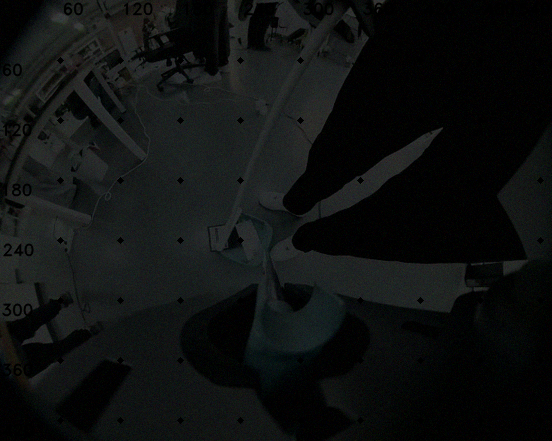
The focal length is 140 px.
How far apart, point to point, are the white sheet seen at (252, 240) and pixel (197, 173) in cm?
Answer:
55.3
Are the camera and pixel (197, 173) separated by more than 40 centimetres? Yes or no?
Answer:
Yes
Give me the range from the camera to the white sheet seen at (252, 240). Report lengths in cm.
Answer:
70.1
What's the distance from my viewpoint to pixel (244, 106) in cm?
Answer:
94.0
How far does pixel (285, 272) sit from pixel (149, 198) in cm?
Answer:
97.2
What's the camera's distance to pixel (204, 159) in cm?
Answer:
79.0
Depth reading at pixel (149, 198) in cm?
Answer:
68.2
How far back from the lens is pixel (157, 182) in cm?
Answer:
71.0
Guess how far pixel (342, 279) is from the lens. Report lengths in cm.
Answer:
75.1
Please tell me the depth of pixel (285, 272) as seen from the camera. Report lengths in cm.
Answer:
71.7
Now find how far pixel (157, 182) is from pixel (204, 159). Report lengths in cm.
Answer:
36.3
